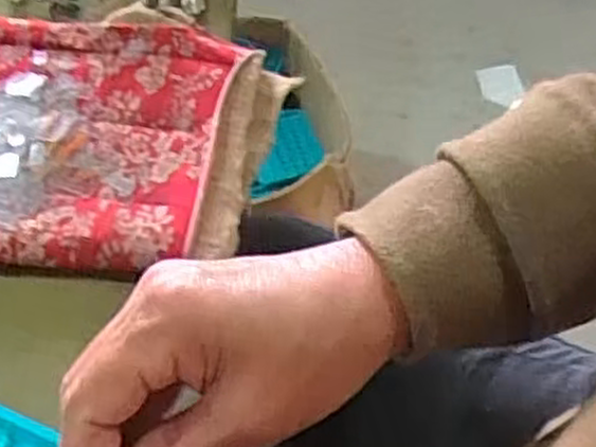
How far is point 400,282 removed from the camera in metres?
0.284

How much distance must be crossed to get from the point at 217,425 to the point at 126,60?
0.281 metres

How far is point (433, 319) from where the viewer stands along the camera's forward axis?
289 mm

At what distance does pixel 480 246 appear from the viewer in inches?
11.51

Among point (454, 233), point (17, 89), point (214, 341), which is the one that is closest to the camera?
point (214, 341)

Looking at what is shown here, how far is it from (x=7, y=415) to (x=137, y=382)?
0.137 meters

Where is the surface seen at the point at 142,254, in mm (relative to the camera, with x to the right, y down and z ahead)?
(-78, 16, 420)

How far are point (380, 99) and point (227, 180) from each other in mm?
946

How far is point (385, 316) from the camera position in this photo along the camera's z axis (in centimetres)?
28.1

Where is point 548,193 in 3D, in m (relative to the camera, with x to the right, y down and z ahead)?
(0.087, -0.011, 0.293)

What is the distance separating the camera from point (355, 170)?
4.234 feet

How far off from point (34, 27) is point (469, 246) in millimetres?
327

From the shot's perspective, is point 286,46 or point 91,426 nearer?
point 91,426

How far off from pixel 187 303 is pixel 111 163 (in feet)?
0.682

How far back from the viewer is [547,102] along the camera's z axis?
0.309m

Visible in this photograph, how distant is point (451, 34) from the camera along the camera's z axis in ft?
4.870

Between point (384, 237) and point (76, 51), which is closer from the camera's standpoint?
point (384, 237)

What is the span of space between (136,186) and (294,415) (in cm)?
21.0

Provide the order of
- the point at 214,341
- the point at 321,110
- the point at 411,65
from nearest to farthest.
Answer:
the point at 214,341 → the point at 321,110 → the point at 411,65

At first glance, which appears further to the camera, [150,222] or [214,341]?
[150,222]

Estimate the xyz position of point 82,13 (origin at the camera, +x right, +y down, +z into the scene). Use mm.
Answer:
(-140, -136, 530)

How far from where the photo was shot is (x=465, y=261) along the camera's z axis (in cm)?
29.1

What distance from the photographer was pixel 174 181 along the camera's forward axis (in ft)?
1.453
